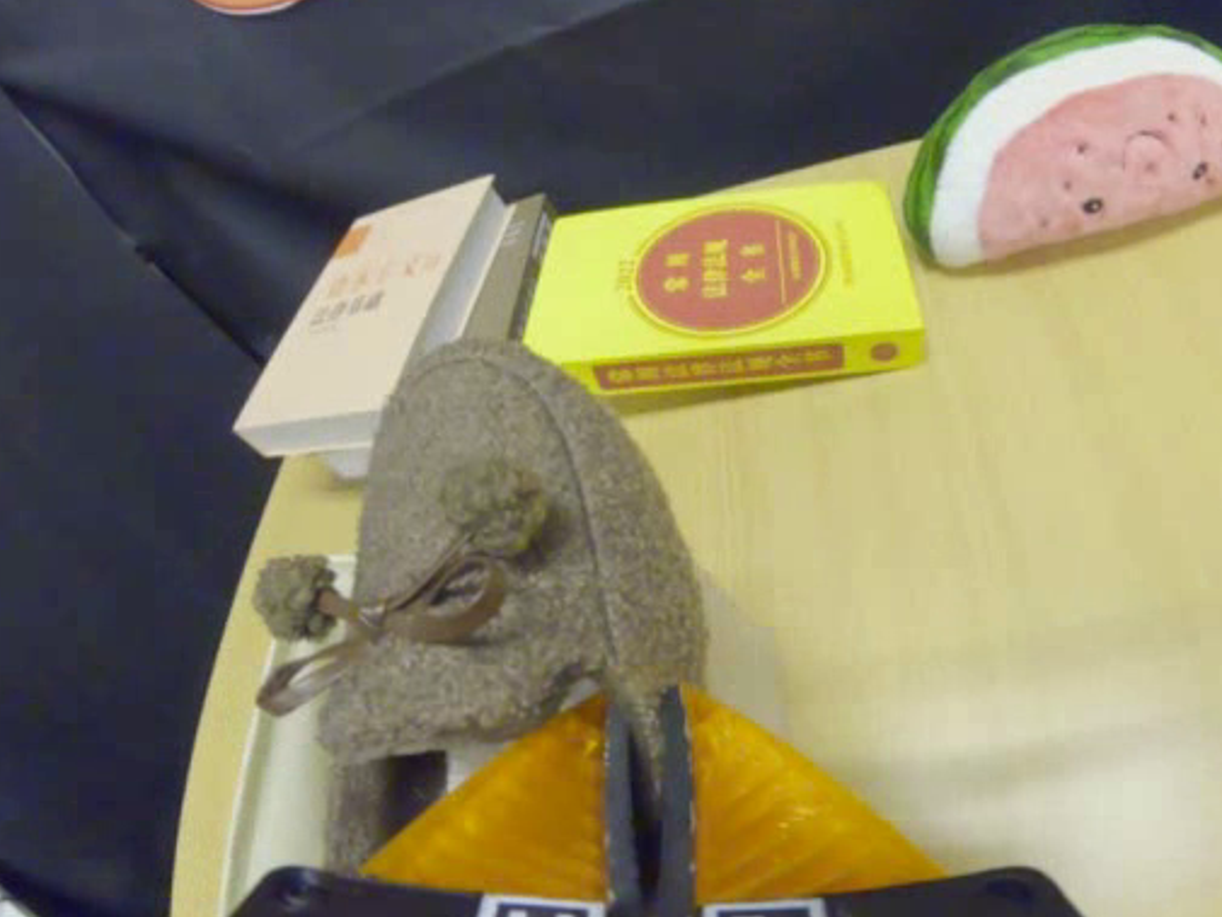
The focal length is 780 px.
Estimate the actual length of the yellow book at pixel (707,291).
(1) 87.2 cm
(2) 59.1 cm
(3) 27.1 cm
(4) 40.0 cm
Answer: 3
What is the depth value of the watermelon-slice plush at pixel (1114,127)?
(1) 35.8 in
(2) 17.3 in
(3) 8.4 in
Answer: 2
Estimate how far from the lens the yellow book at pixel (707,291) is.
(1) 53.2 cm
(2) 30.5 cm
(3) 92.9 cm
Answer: 1
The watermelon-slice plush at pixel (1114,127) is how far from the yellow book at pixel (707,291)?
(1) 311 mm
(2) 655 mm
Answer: 1
